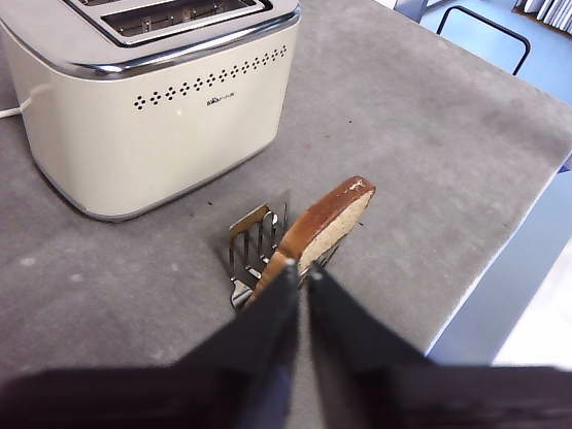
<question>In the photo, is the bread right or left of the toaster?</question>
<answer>Right</answer>
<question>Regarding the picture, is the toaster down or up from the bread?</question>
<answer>Up</answer>
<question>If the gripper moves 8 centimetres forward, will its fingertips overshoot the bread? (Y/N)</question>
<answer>N</answer>
